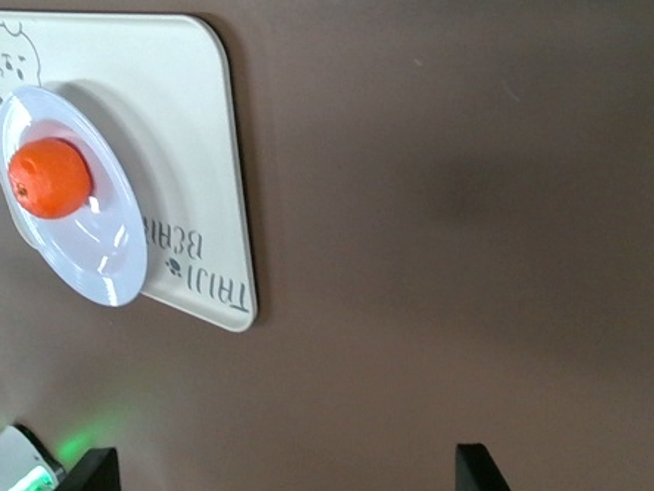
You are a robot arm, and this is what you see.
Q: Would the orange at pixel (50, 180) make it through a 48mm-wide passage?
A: no
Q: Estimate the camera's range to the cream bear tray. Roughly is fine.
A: It's 454mm away.
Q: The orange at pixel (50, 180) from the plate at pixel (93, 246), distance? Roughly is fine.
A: About 91mm, straight-line.
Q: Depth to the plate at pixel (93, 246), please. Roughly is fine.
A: Around 585mm.
